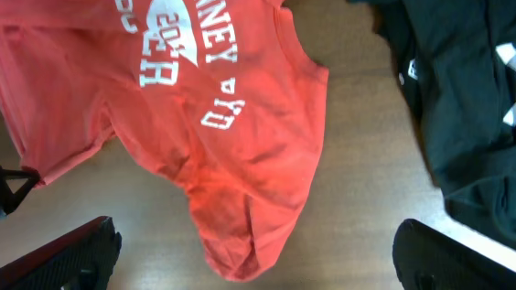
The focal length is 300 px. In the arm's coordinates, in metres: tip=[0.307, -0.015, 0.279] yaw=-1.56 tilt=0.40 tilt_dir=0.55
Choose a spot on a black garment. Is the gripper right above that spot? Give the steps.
Black garment: pixel (462, 6)
Spot straight below the gripper: (303, 134)
Gap right in the picture ≈ 0.154 m
Gap up in the picture ≈ 0.135 m
Picture right, in the arm's axes = (cos(yaw), sin(yaw)) = (cos(-1.56), sin(-1.56)) = (0.011, -1.000)
Picture up, in the arm's axes = (-sin(yaw), cos(yaw)) = (1.000, 0.011)
Move = gap right * picture right + gap up * picture up = 0.154 * (0.011, -1.000) + 0.135 * (1.000, 0.011) = (0.137, -0.153) m
New position = tip + move = (0.307, -0.015) + (0.137, -0.153) = (0.444, -0.168) m
Distance to move = sqrt(0.137^2 + (-0.153)^2) = 0.205 m
Lined up (within 0.02 m)? 0.205 >= 0.02, so no
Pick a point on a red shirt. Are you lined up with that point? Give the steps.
Red shirt: pixel (143, 51)
Spot straight below the gripper: (303, 134)
Gap right in the picture ≈ -0.211 m
Gap up in the picture ≈ 0.102 m
Picture right, in the arm's axes = (cos(yaw), sin(yaw)) = (cos(-1.56), sin(-1.56)) = (0.011, -1.000)
Picture up, in the arm's axes = (-sin(yaw), cos(yaw)) = (1.000, 0.011)
Move = gap right * picture right + gap up * picture up = -0.211 * (0.011, -1.000) + 0.102 * (1.000, 0.011) = (0.100, 0.212) m
New position = tip + move = (0.307, -0.015) + (0.100, 0.212) = (0.407, 0.197) m
Distance to move = sqrt(0.100^2 + 0.212^2) = 0.234 m
Lined up (within 0.02 m)? 0.234 >= 0.02, so no
